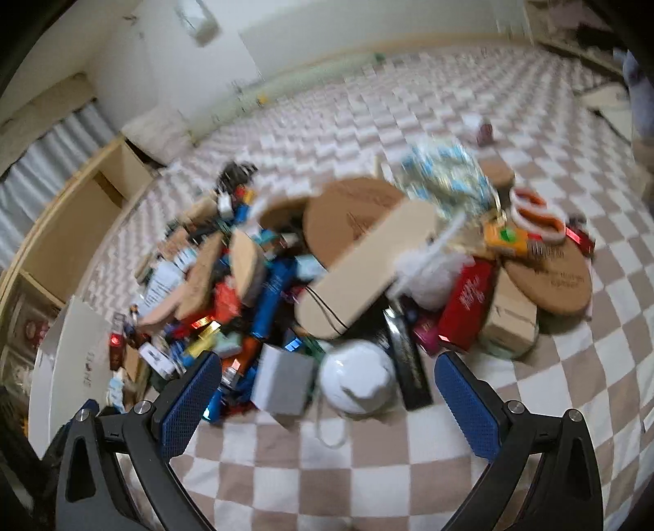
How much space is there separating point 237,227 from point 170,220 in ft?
1.01

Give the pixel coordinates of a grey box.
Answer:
[282,384]

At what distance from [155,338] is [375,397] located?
0.879ft

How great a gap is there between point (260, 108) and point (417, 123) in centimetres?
80.0

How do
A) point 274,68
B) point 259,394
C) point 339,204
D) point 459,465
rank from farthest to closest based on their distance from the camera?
point 274,68
point 339,204
point 259,394
point 459,465

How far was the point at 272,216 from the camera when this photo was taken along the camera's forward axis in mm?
229

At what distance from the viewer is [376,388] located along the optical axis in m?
0.13

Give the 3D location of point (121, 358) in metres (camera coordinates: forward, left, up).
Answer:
(0.271, 0.314, -0.116)

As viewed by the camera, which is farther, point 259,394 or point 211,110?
point 211,110

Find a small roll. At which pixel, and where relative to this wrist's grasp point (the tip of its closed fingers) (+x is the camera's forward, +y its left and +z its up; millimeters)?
(484, 129), offset (122, -212, 245)

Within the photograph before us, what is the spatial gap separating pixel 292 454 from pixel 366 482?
60 millimetres

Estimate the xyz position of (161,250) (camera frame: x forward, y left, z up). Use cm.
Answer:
(39.2, 31.1, 5.6)

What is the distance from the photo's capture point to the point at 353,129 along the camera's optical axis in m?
0.42

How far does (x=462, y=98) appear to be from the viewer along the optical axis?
1.196 feet

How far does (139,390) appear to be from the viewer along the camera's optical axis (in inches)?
9.54

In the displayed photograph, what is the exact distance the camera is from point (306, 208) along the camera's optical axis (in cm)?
21.4

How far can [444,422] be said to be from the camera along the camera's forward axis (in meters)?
0.13

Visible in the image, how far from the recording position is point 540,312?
139 millimetres
